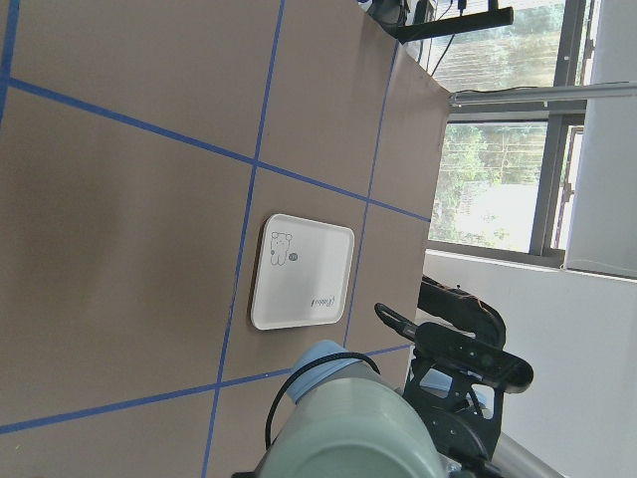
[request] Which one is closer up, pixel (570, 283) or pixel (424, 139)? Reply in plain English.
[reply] That's pixel (424, 139).
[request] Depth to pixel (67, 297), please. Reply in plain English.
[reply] Close to 58.3 centimeters.
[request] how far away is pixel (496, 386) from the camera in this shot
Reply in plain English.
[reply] Depth: 35.1 centimeters.
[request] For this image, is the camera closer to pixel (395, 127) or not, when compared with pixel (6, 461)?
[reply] No.
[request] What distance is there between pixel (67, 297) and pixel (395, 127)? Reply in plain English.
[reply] I'd say 87.7 centimeters.
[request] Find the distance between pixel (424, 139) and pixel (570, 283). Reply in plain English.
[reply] About 122.5 centimeters, straight-line.
